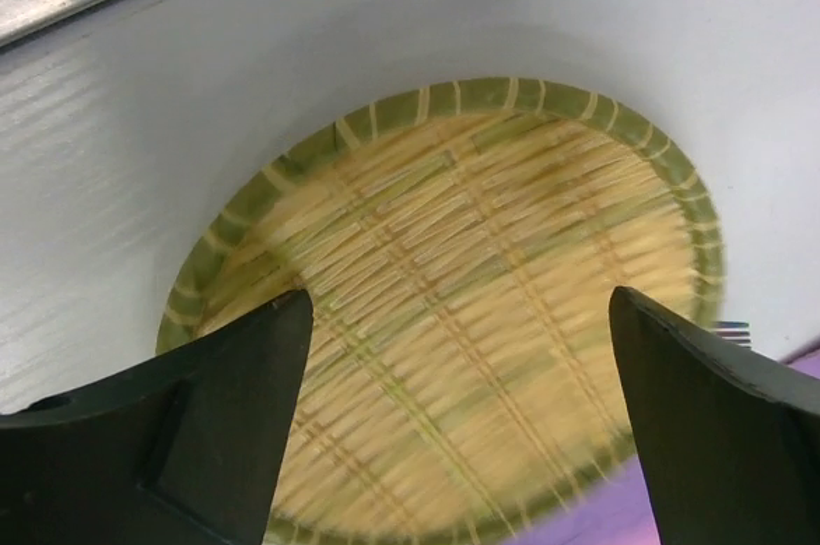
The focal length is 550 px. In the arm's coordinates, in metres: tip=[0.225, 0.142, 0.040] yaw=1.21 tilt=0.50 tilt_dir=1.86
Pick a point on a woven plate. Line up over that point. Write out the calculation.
Woven plate: at (462, 316)
Where the gripper would land: (434, 265)
Gap right in the image ≈ 0.008 m
Gap up in the image ≈ -0.023 m
Image right, in the arm's axes = (cos(yaw), sin(yaw)) = (cos(1.21), sin(1.21)) = (0.353, 0.936)
Image up, in the arm's axes = (-sin(yaw), cos(yaw)) = (-0.936, 0.353)
Move = gap right × image right + gap up × image up = 0.008 × (0.353, 0.936) + (-0.023) × (-0.936, 0.353) = (0.024, -0.001) m
Target = tip + move = (0.225, 0.142) + (0.024, -0.001) = (0.249, 0.141) m
Distance to move = √(0.024² + (-0.001)²) = 0.024 m
Lined up to begin with (within 0.02 m)? 0.024 ≥ 0.02, so no
